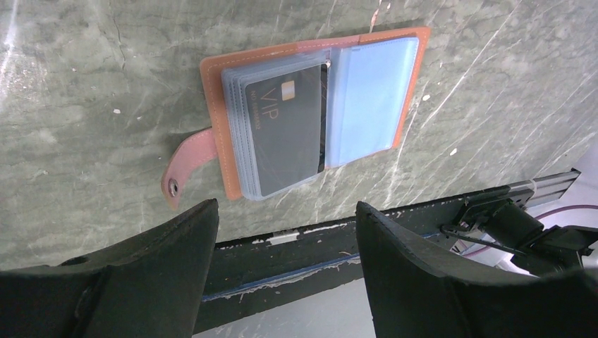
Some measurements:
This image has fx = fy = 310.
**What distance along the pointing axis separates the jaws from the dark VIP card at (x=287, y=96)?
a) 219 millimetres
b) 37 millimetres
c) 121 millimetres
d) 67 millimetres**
d

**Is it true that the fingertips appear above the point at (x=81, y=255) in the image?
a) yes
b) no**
a

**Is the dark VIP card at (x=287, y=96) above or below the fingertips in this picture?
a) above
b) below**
a

